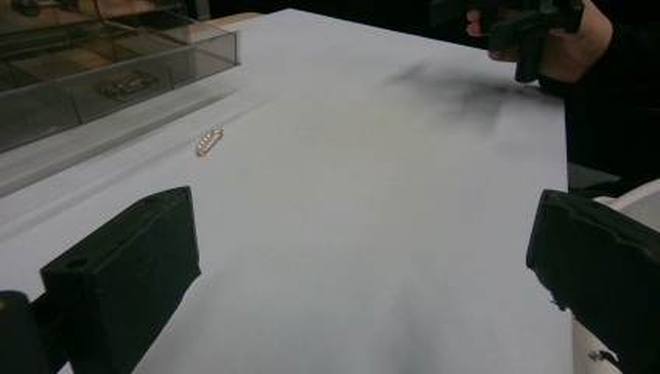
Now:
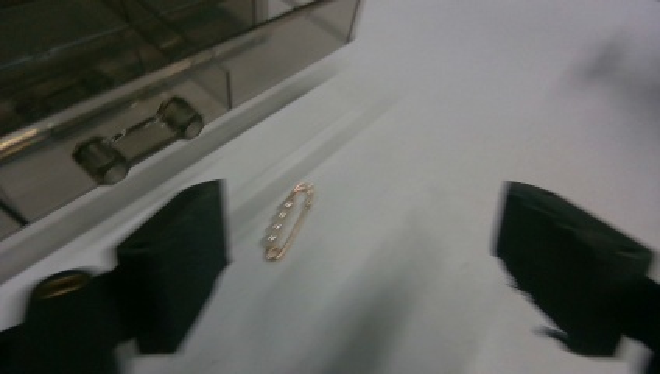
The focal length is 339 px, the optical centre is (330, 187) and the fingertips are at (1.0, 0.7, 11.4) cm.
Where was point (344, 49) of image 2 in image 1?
[235, 68]
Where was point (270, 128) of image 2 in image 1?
[195, 113]
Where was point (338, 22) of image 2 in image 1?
[224, 54]
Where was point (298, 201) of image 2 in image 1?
[214, 135]
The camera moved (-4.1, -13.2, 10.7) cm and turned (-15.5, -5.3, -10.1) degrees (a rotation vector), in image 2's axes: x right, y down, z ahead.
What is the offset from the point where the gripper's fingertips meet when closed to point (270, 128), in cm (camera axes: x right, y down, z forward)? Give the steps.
Same point in image 1: (195, 113)
Lens distortion: small
Corrected for the turn = (195, 113) rotated by (15.5, 5.3, 10.1) degrees = (242, -10)
Disparity in y = -10 − 128 = -138 px
Pixels from centre = -10 − 187 = -197 px
Depth = (focal length × move down − pixels from centre × move ahead) ÷ disparity = (339 × (-13.2) − (-197) × 10.7) ÷ (-138) = (-4474.8 − (-2107.9)) ÷ (-138) = -2366.9 ÷ (-138) = 17.2 cm
Right of the camera = (x − centre x) × depth ÷ focal length = (270 − 330) × 17.2 ÷ 339 = -3.0 cm
Down from the camera = (y − centre y) × depth ÷ focal length = (128 − 187) × 17.2 ÷ 339 = -3.0 cm
Offset = (right, down, depth) − fingertips = (-3.0, -3.0, 17.2) − (1.0, 0.7, 11.4) = (-4.0, -3.7, 5.8) cm
If I closed now, would that point be between the fingertips? no
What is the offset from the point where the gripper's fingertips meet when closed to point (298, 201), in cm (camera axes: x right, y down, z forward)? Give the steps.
Same point in image 1: (214, 135)
Lens distortion: small
Corrected for the turn = (214, 135) rotated by (15.5, 5.3, 10.1) degrees = (259, 19)
Disparity in y = 19 − 201 = -182 px
Pixels from centre = 19 − 187 = -168 px
Depth = (focal length × move down − pixels from centre × move ahead) ÷ disparity = (339 × (-13.2) − (-168) × 10.7) ÷ (-182) = (-4474.8 − (-1797.6)) ÷ (-182) = -2677.2 ÷ (-182) = 14.7 cm
Right of the camera = (x − centre x) × depth ÷ focal length = (298 − 330) × 14.7 ÷ 339 = -1.4 cm
Down from the camera = (y − centre y) × depth ÷ focal length = (201 − 187) × 14.7 ÷ 339 = 0.6 cm
Offset = (right, down, depth) − fingertips = (-1.4, 0.6, 14.7) − (1.0, 0.7, 11.4) = (-2.4, -0.1, 3.3) cm
If I closed now, would that point be between the fingertips? no
